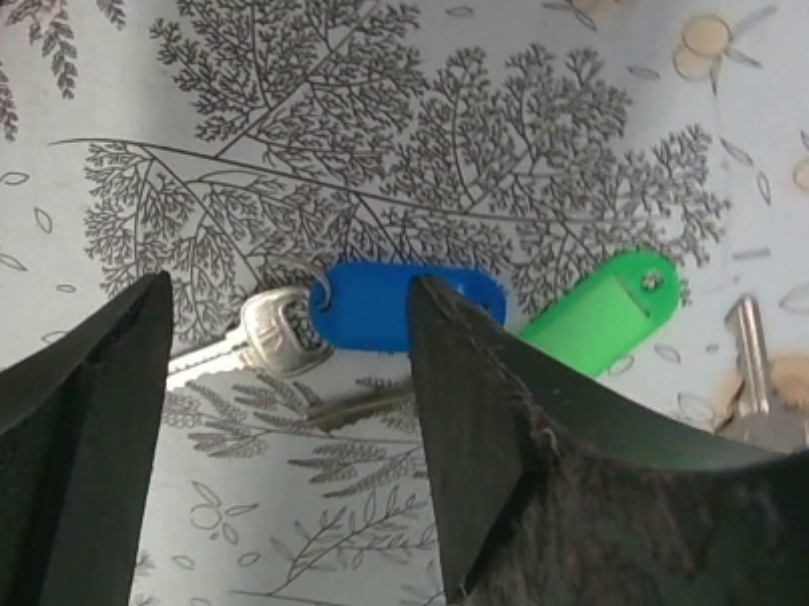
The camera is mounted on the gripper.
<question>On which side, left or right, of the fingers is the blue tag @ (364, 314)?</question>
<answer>I'd say right.</answer>
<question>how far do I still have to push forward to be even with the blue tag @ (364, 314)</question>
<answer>It's 1.7 cm.</answer>
